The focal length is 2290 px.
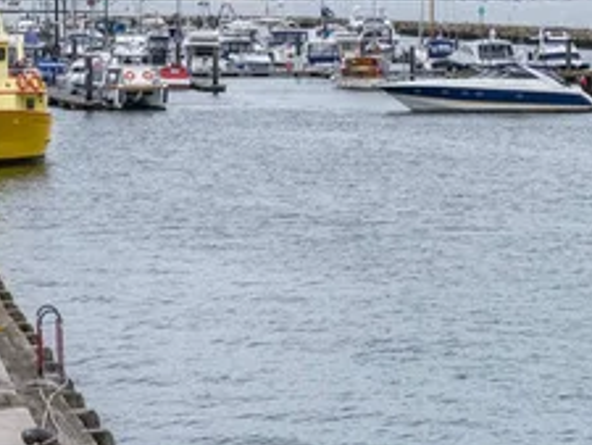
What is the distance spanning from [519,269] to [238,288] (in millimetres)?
8111

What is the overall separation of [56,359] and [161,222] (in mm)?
31670

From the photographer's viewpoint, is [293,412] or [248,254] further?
[248,254]

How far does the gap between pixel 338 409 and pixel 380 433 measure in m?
1.84

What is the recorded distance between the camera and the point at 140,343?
4160cm

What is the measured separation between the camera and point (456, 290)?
5051 centimetres

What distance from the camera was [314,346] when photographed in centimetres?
4218

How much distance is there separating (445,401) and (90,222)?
27745 millimetres

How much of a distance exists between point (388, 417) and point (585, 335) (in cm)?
971

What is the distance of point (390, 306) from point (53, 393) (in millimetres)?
20848

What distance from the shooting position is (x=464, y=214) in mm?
67720

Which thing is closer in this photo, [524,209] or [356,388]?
[356,388]

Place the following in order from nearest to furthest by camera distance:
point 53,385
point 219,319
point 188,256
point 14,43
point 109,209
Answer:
point 53,385
point 219,319
point 188,256
point 109,209
point 14,43

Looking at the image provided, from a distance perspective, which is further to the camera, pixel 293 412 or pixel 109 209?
pixel 109 209

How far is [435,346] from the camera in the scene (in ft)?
139

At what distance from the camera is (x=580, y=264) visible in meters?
55.9

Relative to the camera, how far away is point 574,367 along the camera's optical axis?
40.1m

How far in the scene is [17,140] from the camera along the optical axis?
2971 inches

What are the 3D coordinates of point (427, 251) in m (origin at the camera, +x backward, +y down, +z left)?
(-58.08, 0.73, -3.33)

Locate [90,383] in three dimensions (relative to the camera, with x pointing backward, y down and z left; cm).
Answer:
(-3698, 259, 332)

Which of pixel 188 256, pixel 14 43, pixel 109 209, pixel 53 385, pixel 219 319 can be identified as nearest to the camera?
pixel 53 385

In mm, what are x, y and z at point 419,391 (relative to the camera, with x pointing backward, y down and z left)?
(-37446, 2743, -2014)

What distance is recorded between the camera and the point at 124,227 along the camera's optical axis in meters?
62.0
